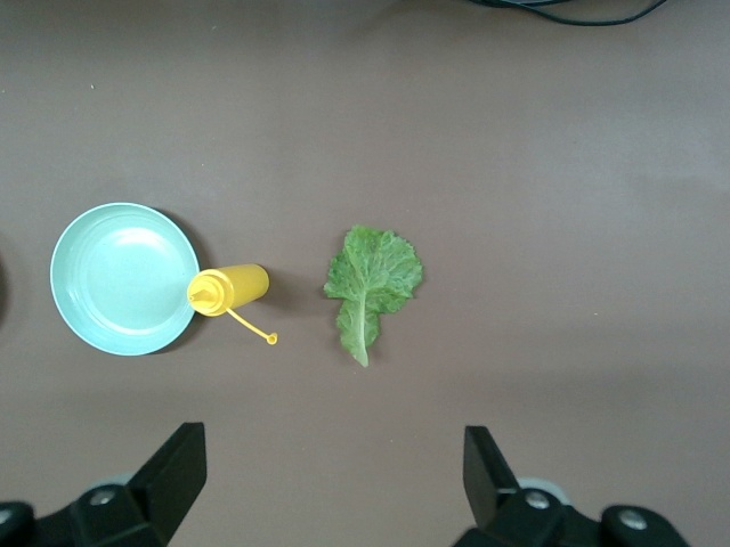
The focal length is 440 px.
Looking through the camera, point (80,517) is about 0.099 m away.
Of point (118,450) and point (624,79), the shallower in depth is point (624,79).
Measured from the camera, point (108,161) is 0.580 m away.
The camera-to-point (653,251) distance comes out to 0.548 m.
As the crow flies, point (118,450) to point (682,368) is 0.765 m.
